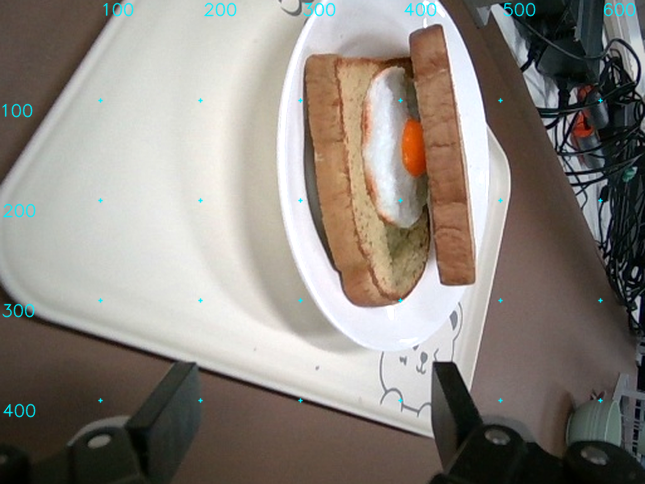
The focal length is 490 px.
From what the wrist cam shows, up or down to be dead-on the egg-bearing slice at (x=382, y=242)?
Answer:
It's up.
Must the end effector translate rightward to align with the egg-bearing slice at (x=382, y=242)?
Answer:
Yes.
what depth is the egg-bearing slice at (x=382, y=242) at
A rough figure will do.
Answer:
Around 27 cm.
